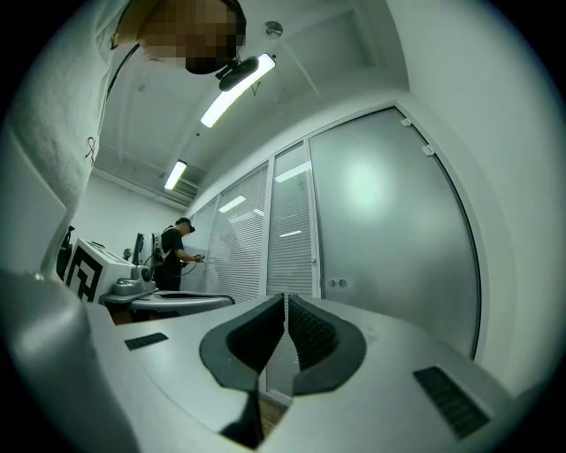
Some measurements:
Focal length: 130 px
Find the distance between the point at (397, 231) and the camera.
Around 0.554 m
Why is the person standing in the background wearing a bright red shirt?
The shirt is actually black.
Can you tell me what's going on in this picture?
A fisheye view over dark gripper jaws shows a white room with glass panels, a person leaning in close at the upper left, and another person in dark clothes standing in the background.
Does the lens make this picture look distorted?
Yes, it has a strong fisheye curve with dark, rounded corners.
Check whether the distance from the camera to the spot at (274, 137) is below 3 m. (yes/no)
Yes
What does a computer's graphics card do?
It processes and renders the images that are shown on the screen.
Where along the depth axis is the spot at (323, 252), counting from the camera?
Around 0.775 m
